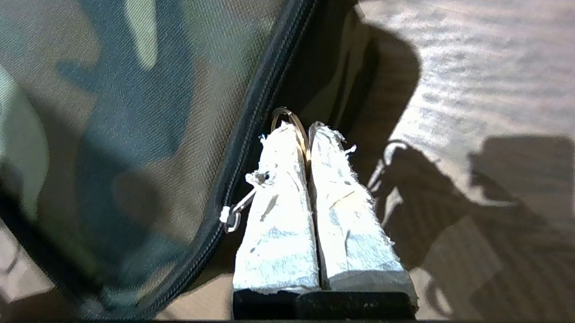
Q: Give the depth of point 521,105 relative to the camera. In centimeters, please.
A: Roughly 23.8 cm.
Q: Is point 560,6 in excess of 40 cm from the lens?
A: no
Q: How far does the camera sit from point 111,214 (centimeters)?
A: Roughly 15.7 cm.
Q: What is the distance between point 383,41 and point 560,6, measured point to point (centimeters)?
A: Best guess: 11.5 cm.
Q: Could you check if point 107,175 is closer to the camera than 7 cm?
A: no
Q: In the actual world, point 548,214 is how far from point 111,214 (centimeters)?
A: Best guess: 27.9 cm.
Q: distance from camera to point 552,303 (centimeters)?
A: Point 552,303 sits about 23.6 cm away.
